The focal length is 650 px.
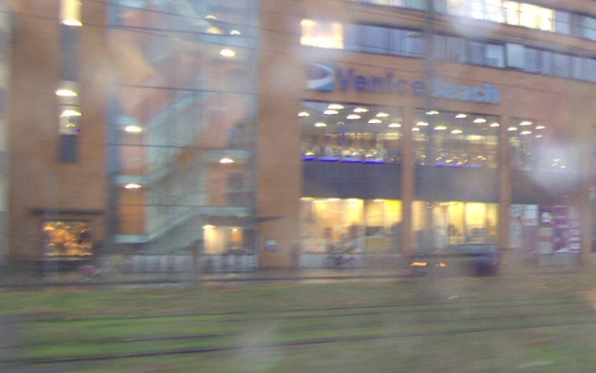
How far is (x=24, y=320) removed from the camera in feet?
43.0

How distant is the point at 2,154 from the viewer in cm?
4056

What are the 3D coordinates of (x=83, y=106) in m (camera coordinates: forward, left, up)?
(41.32, 12.29, 4.41)

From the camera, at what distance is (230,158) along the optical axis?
126 feet

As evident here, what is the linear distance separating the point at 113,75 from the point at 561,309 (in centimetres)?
3034

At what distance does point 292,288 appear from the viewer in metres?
18.5

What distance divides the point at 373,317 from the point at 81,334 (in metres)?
5.18

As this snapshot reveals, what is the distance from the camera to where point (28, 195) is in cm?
4060

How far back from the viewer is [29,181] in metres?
40.7

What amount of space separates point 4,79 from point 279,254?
18.2 m

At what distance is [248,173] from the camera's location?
3851cm

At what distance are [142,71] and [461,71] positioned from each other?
3498 centimetres

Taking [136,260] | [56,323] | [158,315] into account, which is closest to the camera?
[56,323]

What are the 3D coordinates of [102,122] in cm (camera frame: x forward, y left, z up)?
(4142, 1129, 357)

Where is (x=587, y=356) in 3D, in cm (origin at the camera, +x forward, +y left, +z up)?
(728, -344, -194)

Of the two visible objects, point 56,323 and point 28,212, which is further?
point 28,212

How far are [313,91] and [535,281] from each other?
80.8ft

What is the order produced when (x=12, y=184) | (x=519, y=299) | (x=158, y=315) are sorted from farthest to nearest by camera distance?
(x=12, y=184), (x=519, y=299), (x=158, y=315)

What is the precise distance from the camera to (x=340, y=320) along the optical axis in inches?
488

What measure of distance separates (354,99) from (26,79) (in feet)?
63.2

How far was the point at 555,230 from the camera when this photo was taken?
47.1m

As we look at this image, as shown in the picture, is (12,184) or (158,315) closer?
(158,315)
